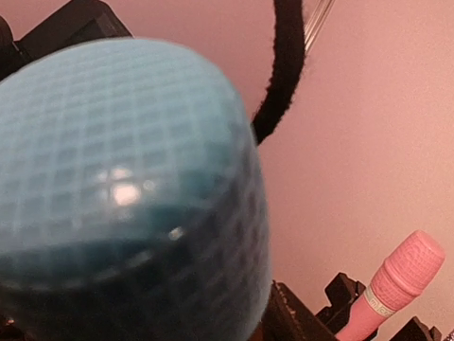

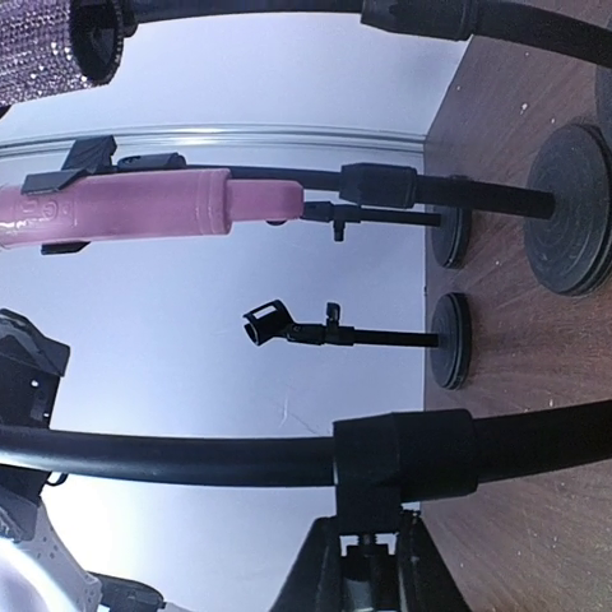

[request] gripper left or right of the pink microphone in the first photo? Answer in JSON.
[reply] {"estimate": "left"}
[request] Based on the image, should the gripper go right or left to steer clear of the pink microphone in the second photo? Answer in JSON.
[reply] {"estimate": "right"}
